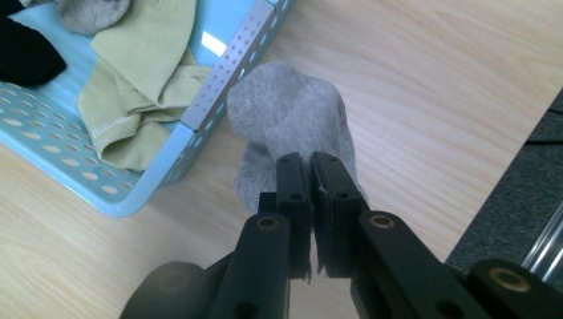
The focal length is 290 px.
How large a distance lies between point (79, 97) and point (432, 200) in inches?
11.80

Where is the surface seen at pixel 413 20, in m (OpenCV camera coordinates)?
(0.104, -0.109, 0.226)

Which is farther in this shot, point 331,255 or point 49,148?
point 49,148

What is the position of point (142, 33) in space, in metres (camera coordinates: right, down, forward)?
(-0.111, -0.101, 0.231)

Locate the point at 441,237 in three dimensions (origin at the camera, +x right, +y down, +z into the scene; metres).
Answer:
(0.128, 0.062, 0.228)

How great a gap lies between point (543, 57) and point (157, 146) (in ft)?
0.992

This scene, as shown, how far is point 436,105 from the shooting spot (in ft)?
0.742

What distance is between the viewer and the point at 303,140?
0.424ft

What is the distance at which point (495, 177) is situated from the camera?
22.4cm

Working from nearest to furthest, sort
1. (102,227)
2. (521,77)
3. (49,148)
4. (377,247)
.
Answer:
(377,247) < (49,148) < (521,77) < (102,227)

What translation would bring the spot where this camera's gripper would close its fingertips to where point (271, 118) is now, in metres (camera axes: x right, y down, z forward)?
(-0.013, -0.025, 0.023)

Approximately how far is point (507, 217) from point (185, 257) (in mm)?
948

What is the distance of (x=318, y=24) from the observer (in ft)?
0.760

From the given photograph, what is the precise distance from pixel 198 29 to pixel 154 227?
16.9 cm

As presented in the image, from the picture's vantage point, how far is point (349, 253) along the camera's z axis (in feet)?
0.259

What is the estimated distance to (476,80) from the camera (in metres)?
0.223

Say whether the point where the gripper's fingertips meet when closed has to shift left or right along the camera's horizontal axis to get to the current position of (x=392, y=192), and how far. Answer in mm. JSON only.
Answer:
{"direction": "right", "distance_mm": 80}

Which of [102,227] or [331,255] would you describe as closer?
[331,255]

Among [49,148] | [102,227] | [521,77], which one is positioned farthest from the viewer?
[102,227]

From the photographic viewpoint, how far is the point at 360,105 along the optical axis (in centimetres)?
23.1

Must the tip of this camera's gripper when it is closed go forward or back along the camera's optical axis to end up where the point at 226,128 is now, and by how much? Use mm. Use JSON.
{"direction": "forward", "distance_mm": 123}

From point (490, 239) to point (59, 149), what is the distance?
1030 millimetres

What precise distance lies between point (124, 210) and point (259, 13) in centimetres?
12.9

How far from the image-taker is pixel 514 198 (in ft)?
2.706

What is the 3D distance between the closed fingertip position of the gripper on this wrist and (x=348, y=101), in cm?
13.8

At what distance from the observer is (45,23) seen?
0.247m

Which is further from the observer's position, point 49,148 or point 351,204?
point 49,148
